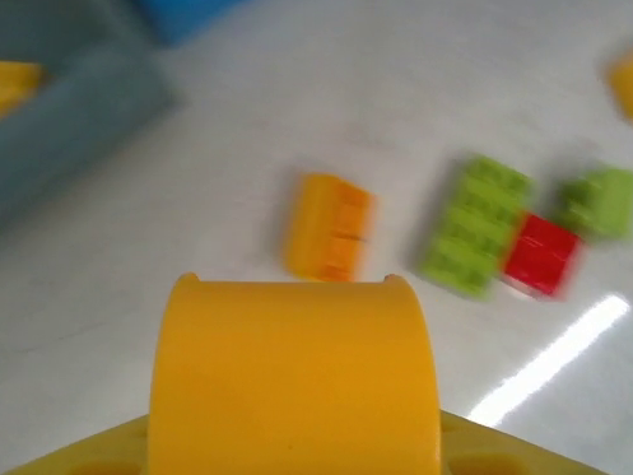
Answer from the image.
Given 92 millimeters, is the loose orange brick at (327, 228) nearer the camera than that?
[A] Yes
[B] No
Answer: B
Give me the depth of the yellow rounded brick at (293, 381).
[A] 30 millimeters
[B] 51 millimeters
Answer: B
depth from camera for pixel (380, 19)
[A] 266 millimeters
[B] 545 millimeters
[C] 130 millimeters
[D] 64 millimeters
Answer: A
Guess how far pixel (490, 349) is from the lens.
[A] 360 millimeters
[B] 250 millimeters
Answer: B
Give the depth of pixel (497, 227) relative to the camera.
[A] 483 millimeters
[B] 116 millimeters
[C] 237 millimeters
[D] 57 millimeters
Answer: C
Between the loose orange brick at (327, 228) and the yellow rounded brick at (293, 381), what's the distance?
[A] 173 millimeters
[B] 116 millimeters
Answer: A
